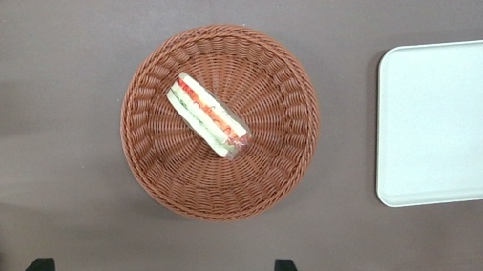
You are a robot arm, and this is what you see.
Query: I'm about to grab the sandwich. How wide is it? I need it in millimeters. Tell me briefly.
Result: I'd estimate 50mm.
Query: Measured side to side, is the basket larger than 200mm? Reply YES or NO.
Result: YES.
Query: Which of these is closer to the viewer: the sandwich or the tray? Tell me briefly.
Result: Going with the sandwich.
